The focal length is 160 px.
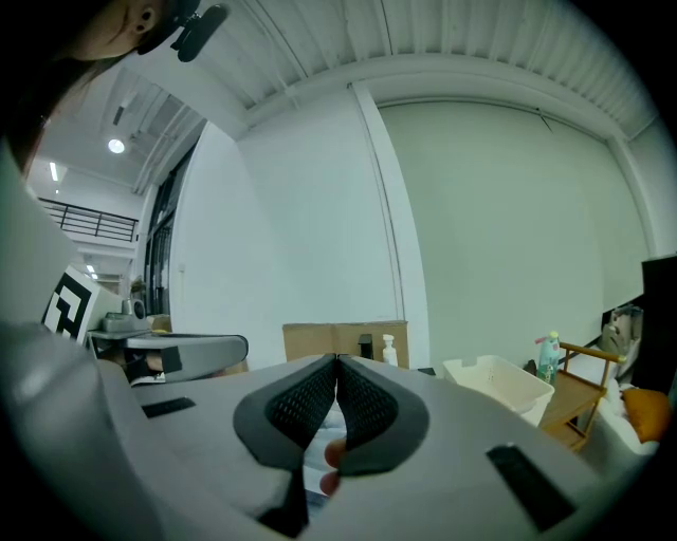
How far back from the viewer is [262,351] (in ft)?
2.733

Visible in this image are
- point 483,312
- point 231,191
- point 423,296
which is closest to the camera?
point 423,296

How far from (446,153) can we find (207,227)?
191.7 cm

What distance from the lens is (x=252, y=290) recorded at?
893 mm

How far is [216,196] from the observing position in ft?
3.771

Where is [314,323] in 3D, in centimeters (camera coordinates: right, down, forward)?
(-11.5, 24.2, 73.5)

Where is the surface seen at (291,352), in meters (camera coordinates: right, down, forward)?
(-0.247, 0.413, 0.762)

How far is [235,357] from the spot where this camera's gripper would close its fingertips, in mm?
100

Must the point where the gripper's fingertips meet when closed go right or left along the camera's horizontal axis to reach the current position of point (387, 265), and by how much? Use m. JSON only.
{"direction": "right", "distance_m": 0.221}

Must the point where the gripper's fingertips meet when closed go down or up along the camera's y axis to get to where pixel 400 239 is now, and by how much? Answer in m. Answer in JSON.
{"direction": "up", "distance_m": 0.197}

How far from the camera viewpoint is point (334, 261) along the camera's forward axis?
2.478 feet

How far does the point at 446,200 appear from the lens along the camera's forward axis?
772 mm

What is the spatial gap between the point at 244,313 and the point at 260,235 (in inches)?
19.62

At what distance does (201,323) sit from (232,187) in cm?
115.9

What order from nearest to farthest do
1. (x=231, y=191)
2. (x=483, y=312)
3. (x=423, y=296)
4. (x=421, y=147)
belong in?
(x=423, y=296) → (x=483, y=312) → (x=421, y=147) → (x=231, y=191)

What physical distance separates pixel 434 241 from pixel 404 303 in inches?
16.55

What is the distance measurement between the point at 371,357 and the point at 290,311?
47.0 centimetres

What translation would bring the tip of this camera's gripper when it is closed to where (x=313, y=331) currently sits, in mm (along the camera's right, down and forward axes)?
(-113, 225, 623)

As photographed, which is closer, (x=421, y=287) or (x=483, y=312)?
(x=421, y=287)

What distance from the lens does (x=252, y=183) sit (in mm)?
1002

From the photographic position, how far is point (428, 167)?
81.3 centimetres

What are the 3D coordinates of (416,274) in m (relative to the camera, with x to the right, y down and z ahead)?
(0.316, 0.004, 0.615)

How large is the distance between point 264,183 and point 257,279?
664 mm

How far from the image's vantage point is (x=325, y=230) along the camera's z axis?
2.577 feet

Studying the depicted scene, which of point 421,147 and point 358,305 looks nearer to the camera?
point 358,305

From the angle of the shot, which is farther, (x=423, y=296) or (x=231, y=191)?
(x=231, y=191)

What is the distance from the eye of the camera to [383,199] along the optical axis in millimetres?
705
